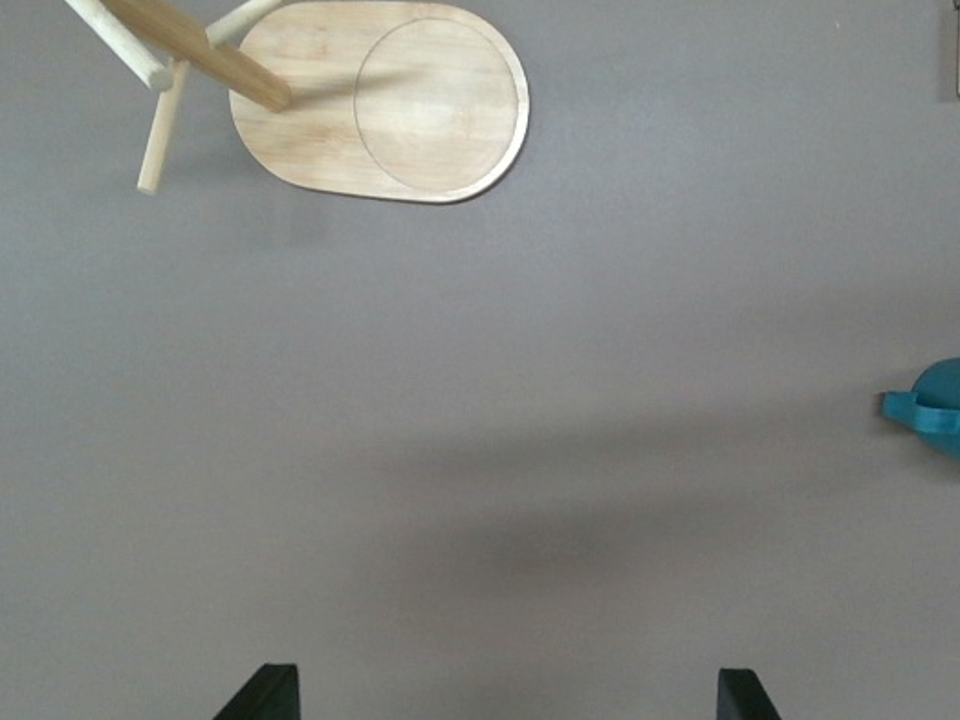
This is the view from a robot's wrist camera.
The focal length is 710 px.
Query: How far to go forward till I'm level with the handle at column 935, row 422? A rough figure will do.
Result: ~32 cm
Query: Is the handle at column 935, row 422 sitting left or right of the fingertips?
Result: right
